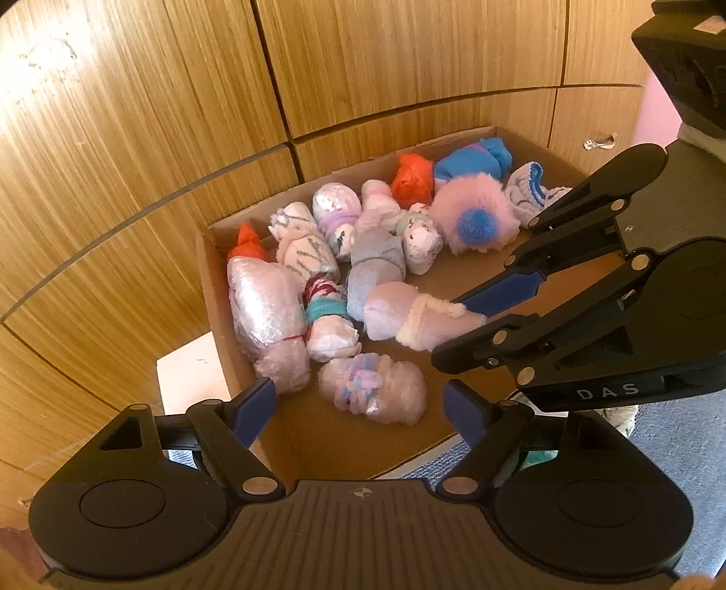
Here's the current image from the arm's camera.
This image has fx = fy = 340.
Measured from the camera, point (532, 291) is 151 millimetres away.
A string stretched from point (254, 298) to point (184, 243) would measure 125 millimetres.
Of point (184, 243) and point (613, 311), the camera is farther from point (184, 243).
